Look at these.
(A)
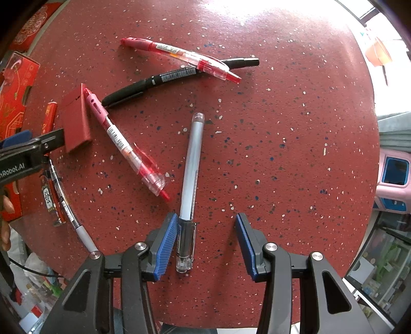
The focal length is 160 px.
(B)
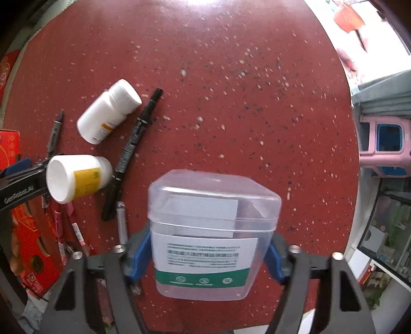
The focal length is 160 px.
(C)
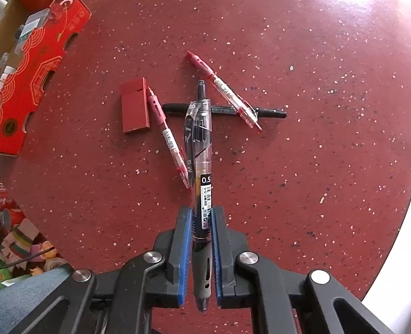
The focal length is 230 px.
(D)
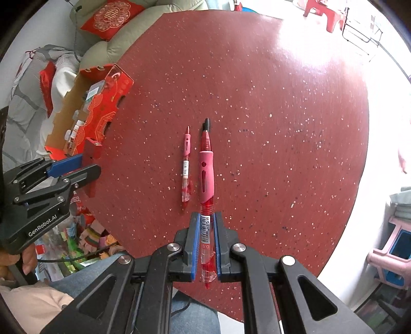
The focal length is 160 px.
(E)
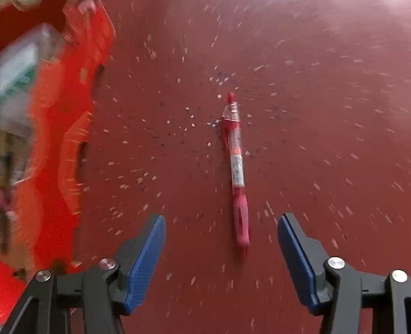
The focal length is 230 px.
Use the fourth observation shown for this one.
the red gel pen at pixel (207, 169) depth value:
4.7 inches
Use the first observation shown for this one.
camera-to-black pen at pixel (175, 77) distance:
4.3 inches
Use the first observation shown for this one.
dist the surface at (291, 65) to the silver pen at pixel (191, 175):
5.6 inches
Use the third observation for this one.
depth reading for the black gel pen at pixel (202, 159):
4.5 inches
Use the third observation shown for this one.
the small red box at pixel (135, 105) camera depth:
10.2 inches
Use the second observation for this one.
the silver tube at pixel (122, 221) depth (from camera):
5.2 inches
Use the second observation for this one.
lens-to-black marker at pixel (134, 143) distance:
4.8 inches
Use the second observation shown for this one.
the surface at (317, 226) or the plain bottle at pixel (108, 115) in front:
the plain bottle at pixel (108, 115)
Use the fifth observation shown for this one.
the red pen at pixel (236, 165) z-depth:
6.5 inches
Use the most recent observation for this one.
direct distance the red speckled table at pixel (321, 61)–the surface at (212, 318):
9.5 inches
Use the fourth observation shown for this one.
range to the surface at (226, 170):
10.0 inches
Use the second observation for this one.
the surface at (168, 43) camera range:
4.7 inches
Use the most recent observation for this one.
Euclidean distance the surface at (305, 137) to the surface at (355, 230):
3.6 inches
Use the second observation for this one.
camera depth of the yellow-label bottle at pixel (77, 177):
3.1 inches
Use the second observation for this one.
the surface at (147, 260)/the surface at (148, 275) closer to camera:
the surface at (147, 260)
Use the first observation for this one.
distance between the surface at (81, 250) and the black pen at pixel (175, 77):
8.2 inches
